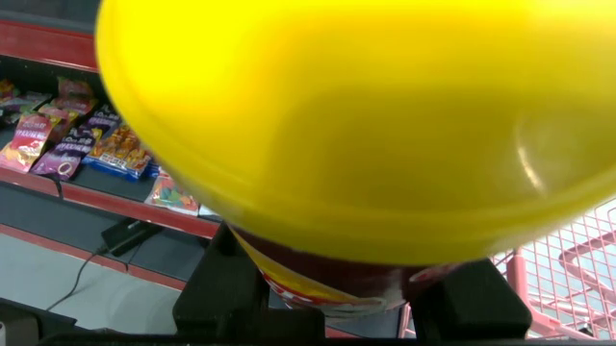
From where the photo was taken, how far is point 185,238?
3.551 ft

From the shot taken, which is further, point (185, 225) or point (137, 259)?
point (137, 259)

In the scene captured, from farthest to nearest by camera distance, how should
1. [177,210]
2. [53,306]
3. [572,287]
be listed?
[53,306] > [177,210] > [572,287]

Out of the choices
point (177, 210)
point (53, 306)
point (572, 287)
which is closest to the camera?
point (572, 287)

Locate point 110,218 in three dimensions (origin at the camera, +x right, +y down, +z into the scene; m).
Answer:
(-0.692, 0.161, 1.102)

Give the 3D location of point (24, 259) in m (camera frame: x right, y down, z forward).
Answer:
(-0.977, 0.298, 1.083)

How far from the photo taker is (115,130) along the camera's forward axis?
2.621 ft

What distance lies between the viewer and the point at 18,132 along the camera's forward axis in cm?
81.5

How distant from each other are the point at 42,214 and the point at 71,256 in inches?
7.30

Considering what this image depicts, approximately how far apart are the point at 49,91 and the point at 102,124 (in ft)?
0.943

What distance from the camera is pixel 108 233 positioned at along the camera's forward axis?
106.5 cm

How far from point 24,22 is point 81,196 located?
487 mm

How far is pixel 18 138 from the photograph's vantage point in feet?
2.638

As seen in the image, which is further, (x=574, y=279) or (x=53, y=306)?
(x=53, y=306)

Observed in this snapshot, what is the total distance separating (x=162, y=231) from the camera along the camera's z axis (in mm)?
1102

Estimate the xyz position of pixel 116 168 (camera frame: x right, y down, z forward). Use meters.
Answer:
(-0.444, -0.010, 0.732)

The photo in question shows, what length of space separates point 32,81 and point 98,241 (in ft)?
1.761

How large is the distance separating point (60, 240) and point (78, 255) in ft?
0.251

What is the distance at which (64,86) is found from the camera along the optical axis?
3.068ft

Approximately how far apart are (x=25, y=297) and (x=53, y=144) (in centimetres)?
59.8

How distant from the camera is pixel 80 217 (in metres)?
1.103

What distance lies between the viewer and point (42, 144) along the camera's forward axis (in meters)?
0.789

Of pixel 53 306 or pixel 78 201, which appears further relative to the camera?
pixel 53 306
